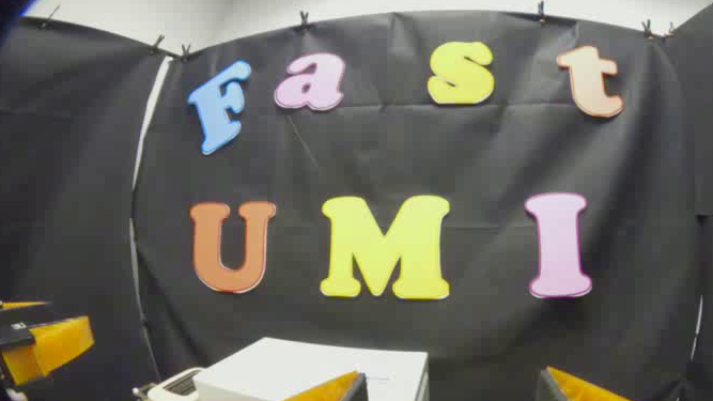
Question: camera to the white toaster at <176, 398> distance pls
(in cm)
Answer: The camera is 54.0 cm from the white toaster at <176, 398>.

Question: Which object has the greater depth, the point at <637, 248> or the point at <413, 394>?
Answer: Probably the point at <637, 248>.

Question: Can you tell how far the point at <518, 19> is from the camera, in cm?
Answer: It's roughly 89.2 cm from the lens.

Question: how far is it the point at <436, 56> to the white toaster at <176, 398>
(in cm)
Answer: Roughly 121.5 cm.

